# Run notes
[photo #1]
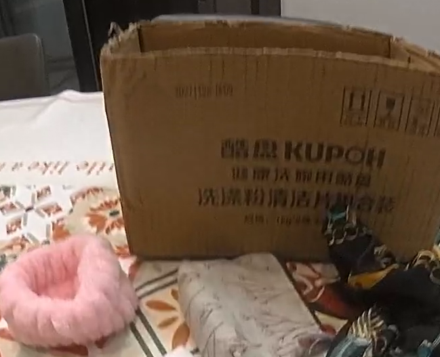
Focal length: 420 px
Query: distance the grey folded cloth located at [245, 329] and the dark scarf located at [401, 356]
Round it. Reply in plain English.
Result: About 9 centimeters, straight-line.
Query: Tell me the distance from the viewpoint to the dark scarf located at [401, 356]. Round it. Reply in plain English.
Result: Around 18 centimeters.
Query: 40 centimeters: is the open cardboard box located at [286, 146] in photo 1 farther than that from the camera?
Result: No.
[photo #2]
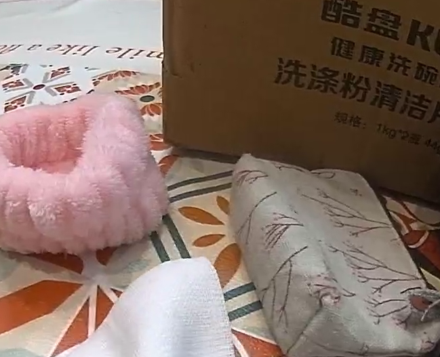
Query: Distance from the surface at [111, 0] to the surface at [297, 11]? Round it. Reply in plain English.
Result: Close to 44 centimeters.
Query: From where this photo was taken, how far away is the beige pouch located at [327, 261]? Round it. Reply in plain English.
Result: Looks like 14 centimeters.
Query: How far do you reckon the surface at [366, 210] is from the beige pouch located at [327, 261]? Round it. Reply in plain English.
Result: 6 centimeters or so.
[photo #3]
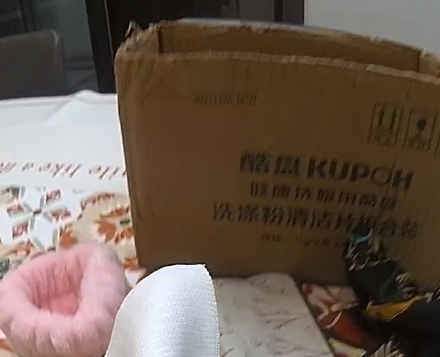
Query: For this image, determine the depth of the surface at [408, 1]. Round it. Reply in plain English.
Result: It's 118 centimeters away.
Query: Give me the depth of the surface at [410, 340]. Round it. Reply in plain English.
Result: Approximately 19 centimeters.
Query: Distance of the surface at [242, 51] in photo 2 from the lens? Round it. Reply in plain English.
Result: That's 18 centimeters.
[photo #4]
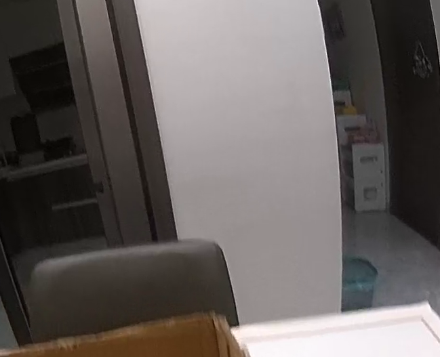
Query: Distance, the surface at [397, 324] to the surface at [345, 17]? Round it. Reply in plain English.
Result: It comes to 371 centimeters.
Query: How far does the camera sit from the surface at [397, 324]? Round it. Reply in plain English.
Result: Maybe 58 centimeters.
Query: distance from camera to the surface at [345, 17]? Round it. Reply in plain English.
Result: Depth: 368 centimeters.
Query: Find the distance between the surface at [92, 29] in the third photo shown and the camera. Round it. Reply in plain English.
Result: Looks like 156 centimeters.
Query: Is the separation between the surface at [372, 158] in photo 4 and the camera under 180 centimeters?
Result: No.
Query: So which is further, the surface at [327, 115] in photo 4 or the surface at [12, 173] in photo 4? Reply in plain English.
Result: The farther one is the surface at [12, 173] in photo 4.
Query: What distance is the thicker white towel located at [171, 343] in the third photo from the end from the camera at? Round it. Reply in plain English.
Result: About 11 centimeters from the camera.
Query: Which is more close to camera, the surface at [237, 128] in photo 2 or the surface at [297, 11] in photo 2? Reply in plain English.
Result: the surface at [297, 11] in photo 2
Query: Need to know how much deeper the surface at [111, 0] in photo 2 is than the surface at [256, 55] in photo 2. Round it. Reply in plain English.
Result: by 35 centimeters
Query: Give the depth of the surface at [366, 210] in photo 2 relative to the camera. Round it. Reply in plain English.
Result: Somewhere near 19 centimeters.
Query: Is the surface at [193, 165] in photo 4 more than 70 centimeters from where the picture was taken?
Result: Yes.
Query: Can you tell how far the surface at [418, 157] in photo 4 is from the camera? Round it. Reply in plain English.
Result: The depth is 295 centimeters.
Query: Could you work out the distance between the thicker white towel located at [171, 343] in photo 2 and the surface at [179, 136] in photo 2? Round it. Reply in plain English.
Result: Looks like 12 centimeters.
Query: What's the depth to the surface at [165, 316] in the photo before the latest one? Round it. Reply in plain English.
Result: I'd estimate 12 centimeters.
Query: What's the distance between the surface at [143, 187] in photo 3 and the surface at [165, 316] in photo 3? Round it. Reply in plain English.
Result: I'd say 13 centimeters.
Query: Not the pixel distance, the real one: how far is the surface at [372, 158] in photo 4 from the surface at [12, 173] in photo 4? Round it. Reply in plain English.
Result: They're about 302 centimeters apart.
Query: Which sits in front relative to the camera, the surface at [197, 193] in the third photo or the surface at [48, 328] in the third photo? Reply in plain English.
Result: That's the surface at [48, 328] in the third photo.
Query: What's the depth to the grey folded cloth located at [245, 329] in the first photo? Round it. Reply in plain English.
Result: It's roughly 22 centimeters from the lens.
